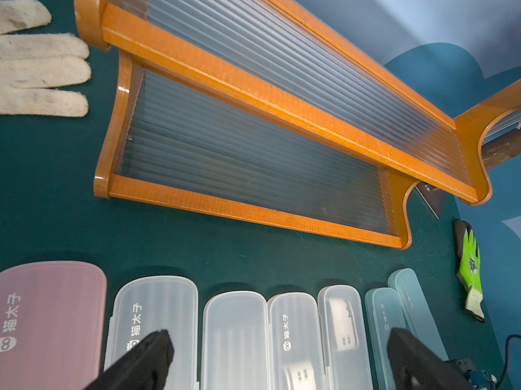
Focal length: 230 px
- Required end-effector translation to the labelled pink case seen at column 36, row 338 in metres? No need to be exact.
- left by 0.19 metres, down by 0.07 metres and forward by 0.05 metres
